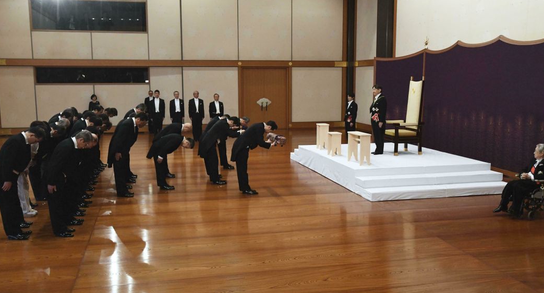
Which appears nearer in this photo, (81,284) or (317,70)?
(81,284)

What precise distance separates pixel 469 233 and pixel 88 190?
5396 millimetres

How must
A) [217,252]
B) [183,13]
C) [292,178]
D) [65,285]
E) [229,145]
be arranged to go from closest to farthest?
[65,285]
[217,252]
[292,178]
[229,145]
[183,13]

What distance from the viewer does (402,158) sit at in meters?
8.57

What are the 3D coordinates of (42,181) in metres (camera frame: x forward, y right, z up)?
(6.53, -3.03, -0.46)

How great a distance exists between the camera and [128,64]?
50.4 ft

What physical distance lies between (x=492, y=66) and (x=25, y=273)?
7.65 meters

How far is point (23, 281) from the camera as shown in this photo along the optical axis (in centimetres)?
413

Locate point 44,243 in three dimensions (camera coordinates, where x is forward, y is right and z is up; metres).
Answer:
(5.09, -2.34, -1.00)

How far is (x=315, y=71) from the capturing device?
55.5 ft

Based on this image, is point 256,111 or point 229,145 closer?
point 229,145

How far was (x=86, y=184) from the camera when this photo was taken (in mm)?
7343

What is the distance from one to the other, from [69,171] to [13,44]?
11311mm

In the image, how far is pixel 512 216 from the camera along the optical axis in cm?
603

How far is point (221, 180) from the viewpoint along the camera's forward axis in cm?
812

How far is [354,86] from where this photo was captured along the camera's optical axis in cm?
1686

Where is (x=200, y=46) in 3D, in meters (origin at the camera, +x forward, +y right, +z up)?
(15.83, -2.30, 3.22)

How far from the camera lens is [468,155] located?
29.8 ft

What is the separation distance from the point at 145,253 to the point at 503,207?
4316 millimetres

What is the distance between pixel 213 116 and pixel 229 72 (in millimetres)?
2675

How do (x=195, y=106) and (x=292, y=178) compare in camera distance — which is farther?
(x=195, y=106)

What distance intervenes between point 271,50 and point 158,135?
9.05m

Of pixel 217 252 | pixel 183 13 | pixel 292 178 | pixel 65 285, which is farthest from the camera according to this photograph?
pixel 183 13
